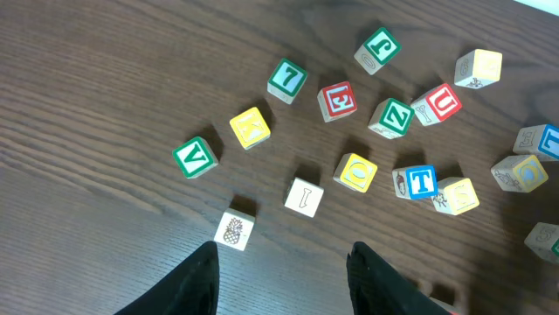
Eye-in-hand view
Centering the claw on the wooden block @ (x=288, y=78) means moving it 1 cm right and 2 cm up.
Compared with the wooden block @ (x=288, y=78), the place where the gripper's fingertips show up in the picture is lower.
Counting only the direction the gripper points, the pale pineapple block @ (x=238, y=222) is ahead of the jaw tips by 14 cm.
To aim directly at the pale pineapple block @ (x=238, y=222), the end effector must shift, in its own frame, down.
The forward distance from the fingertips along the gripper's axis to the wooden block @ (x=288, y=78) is 21 cm.
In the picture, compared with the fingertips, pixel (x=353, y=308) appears lower.
